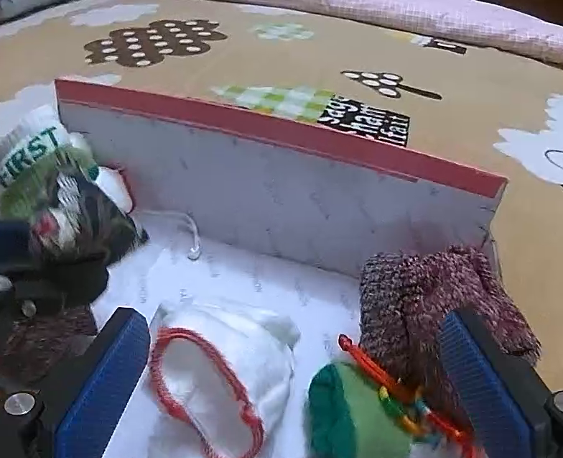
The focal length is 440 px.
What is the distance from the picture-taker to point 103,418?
82 millimetres

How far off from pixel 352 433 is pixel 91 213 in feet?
0.390

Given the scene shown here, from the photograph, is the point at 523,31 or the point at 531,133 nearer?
the point at 531,133

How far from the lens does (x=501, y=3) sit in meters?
1.732

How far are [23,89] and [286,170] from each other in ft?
1.437

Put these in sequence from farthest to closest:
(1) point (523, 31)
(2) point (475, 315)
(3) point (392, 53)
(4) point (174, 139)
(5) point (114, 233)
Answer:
(1) point (523, 31)
(3) point (392, 53)
(4) point (174, 139)
(5) point (114, 233)
(2) point (475, 315)

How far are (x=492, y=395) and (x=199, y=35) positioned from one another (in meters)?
0.682

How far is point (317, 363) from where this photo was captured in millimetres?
205

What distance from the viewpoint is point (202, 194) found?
0.850 ft

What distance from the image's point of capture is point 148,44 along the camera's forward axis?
606mm

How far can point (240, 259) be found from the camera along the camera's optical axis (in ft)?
0.860

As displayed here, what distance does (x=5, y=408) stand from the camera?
0.225 ft

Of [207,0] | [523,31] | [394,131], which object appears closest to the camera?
[394,131]

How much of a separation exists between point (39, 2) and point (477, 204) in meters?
1.013

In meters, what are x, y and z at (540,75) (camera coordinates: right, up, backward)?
(0.457, 0.263, -0.650)

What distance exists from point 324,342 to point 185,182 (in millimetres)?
123

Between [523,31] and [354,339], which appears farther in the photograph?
[523,31]

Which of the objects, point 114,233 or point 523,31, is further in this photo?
point 523,31

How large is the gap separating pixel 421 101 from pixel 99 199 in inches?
16.81

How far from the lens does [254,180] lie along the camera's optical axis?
0.787 ft

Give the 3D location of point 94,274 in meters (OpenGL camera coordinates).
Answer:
(-0.069, -0.017, -0.152)

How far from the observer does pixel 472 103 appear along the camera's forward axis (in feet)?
1.645

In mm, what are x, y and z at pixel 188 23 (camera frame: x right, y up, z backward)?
(-167, 358, -706)
